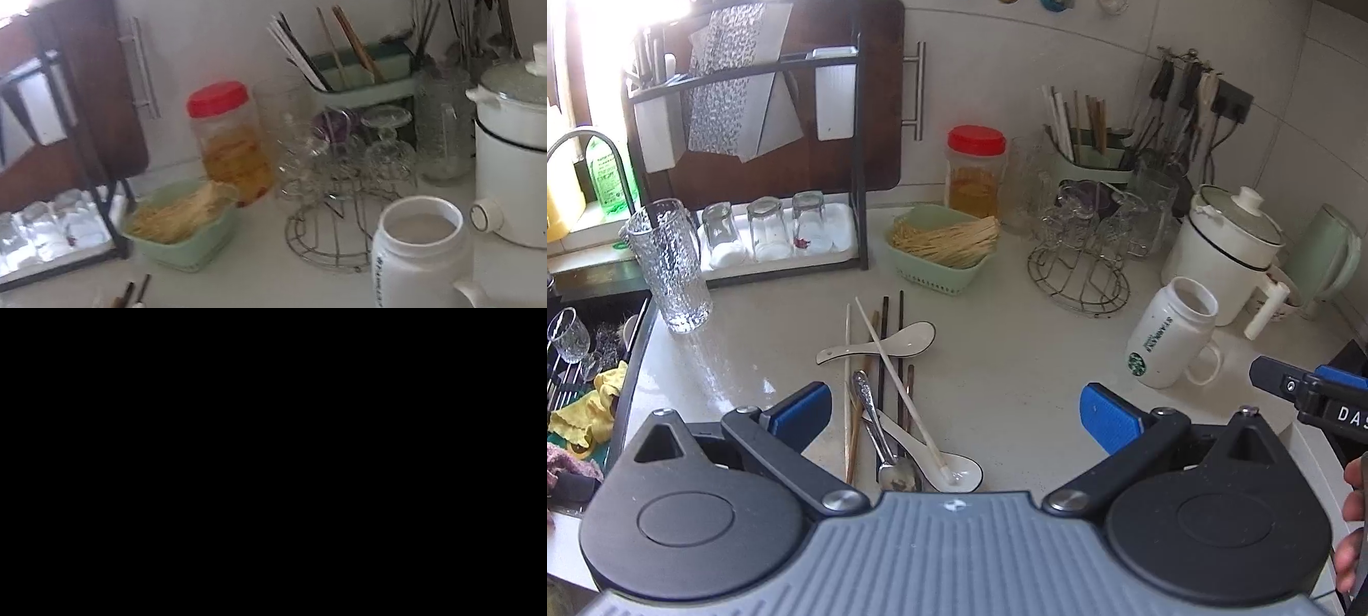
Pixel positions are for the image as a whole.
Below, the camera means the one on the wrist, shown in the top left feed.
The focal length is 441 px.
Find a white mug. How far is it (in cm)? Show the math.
Location: (417, 278)
Edges: (371, 276), (471, 273)
Apparent size = √((471 - 371)² + (276 - 273)²) = 100 px
True size ≈ 8.4 cm
Depth = focal length · true size / apparent size = 441 · 8.4 / 100 = 37.0 cm
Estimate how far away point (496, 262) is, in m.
0.477
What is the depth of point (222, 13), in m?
0.607
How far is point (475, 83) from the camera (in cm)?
57.9
